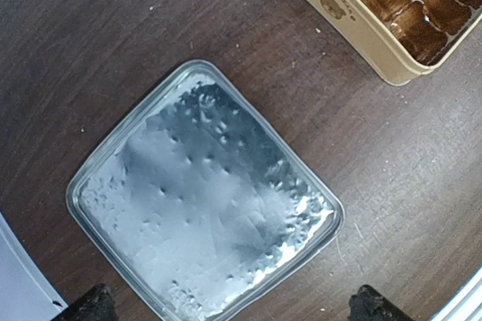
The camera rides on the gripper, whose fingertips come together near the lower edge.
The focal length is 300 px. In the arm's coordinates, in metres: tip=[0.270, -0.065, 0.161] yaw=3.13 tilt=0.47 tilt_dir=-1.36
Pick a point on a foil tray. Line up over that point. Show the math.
Foil tray: at (200, 205)
Spot straight below the gripper: (253, 220)
Offset right in the picture ≈ -0.044 m
Offset up in the picture ≈ 0.012 m
Picture right, in the arm's axes = (cos(yaw), sin(yaw)) = (cos(3.13), sin(3.13)) = (-1.000, 0.012)
Picture up, in the arm's axes = (-sin(yaw), cos(yaw)) = (-0.012, -1.000)
Move = offset right · picture right + offset up · picture up = -0.044 · (-1.000, 0.012) + 0.012 · (-0.012, -1.000) = (0.044, -0.013) m
Target = tip + move = (0.270, -0.065) + (0.044, -0.013) = (0.314, -0.078) m
Distance to move = √(0.044² + (-0.013)²) = 0.046 m
Lined up already (within 0.02 m)? 0.046 ≥ 0.02, so no
